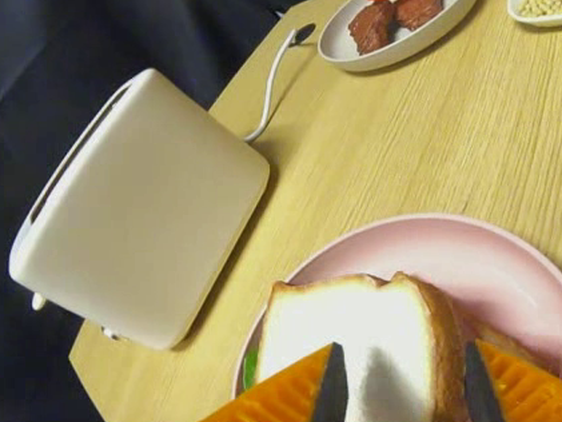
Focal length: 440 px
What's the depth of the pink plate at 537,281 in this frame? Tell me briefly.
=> Roughly 0.17 m from the viewpoint.
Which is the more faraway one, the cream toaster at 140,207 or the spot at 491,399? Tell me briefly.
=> The cream toaster at 140,207 sits farther back.
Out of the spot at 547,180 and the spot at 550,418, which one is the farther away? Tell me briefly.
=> The more distant is the spot at 547,180.
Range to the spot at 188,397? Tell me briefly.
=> About 0.34 m from the camera.
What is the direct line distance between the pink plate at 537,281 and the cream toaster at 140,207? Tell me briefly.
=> Roughly 0.27 m in a straight line.
